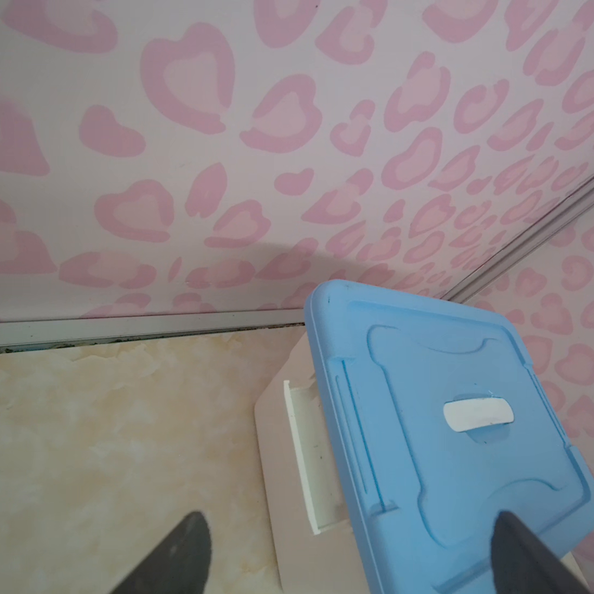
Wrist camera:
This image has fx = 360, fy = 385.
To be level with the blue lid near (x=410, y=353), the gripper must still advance 21.0 cm.
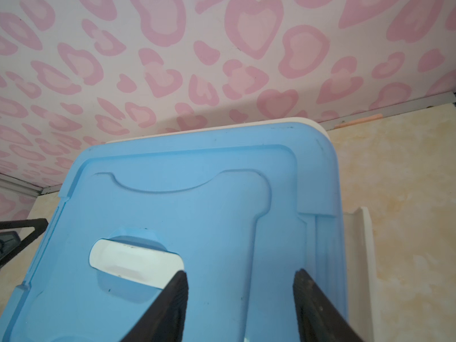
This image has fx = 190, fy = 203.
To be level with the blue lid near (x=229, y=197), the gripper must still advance 6.8 cm.
